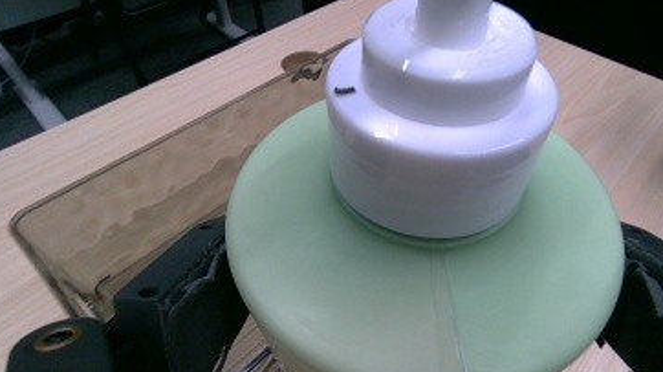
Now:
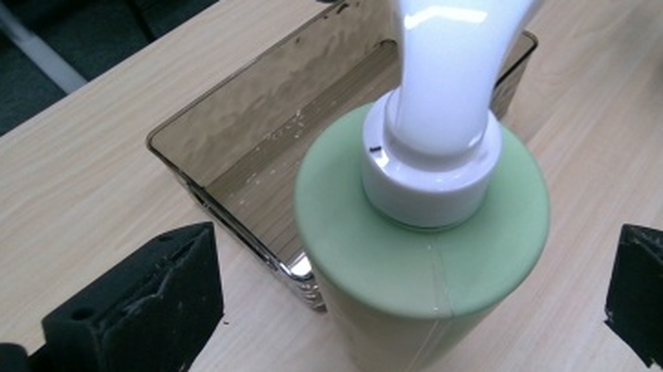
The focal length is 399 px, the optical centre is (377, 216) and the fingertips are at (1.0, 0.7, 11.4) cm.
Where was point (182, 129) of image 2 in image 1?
[73, 208]
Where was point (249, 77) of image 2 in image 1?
[176, 149]
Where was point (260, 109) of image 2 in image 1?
[188, 188]
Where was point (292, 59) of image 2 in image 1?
[233, 131]
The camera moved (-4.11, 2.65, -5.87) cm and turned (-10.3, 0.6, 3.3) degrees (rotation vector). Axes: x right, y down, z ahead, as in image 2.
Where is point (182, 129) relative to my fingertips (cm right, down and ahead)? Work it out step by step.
In image 1: (73, 208)
Lens distortion: small
Without the rotation = (73, 208) rotated by (10.3, -0.6, -3.3) degrees = (59, 153)
Parallax in x = 59 − 182 = -123 px
Pixels from centre = 59 − 377 = -318 px
Depth = (focal length × move right − pixels from centre × move ahead) / parallax = (399 × (-4.11) − (-318) × (-5.87)) / (-123) = (-1639.89 − 1866.66) / (-123) = -3506.55 / (-123) = 28.5 cm
Right of the camera ≈ -14.1 cm
Down from the camera ≈ -6.3 cm
Offset = (right, down, depth) − fingertips = (-14.1, -6.3, 28.5) − (1.0, 0.7, 11.4) = (-15.1, -7.0, 17.1) cm
Would closing now pinch that exact spot? no
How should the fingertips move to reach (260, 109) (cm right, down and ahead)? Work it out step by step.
In image 1: (188, 188)
Lens distortion: small
Without the rotation = (188, 188) rotated by (10.3, -0.6, -3.3) degrees = (174, 125)
Parallax in x = 174 − 260 = -86 px
Pixels from centre = 174 − 377 = -203 px
Depth = (focal length × move right − pixels from centre × move ahead) / parallax = (399 × (-4.11) − (-203) × (-5.87)) / (-86) = (-1639.89 − 1191.61) / (-86) = -2831.5 / (-86) = 32.9 cm
Right of the camera = (x − centre x) × depth / focal length = (260 − 377) × 32.9 / 399 = -9.6 cm
Down from the camera = (y − centre y) × depth / focal length = (109 − 216) × 32.9 / 399 = -8.8 cm
Offset = (right, down, depth) − fingertips = (-9.6, -8.8, 32.9) − (1.0, 0.7, 11.4) = (-10.6, -9.5, 21.5) cm
Would closing now pinch that exact spot? no
